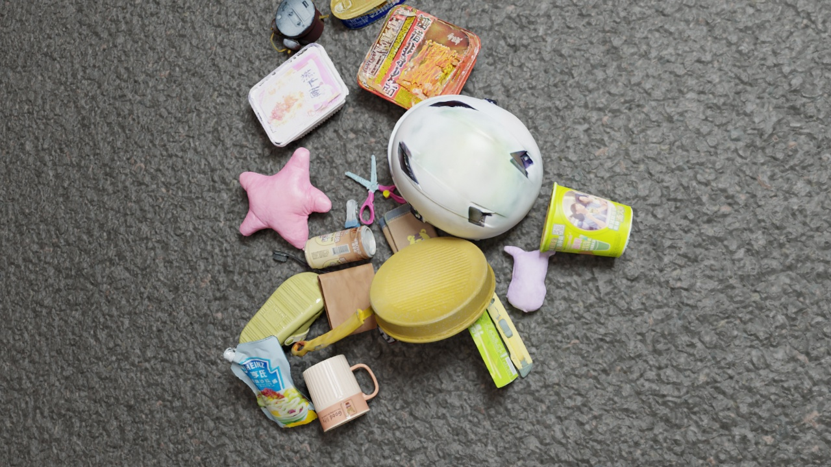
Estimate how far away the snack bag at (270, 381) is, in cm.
101.9
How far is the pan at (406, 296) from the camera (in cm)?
94.4
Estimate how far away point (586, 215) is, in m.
0.865
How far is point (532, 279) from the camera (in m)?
0.947
